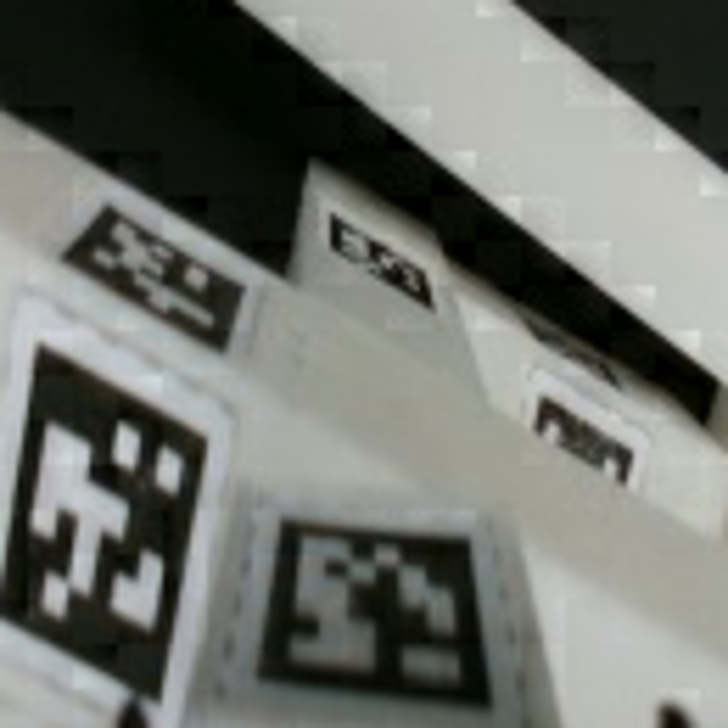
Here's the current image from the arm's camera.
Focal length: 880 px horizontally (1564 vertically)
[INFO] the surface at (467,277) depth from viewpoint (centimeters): 19
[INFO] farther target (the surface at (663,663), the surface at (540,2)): surface at (540,2)
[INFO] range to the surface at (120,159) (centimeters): 19
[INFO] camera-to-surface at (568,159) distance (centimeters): 17
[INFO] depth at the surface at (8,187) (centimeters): 11
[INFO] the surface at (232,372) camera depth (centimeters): 11
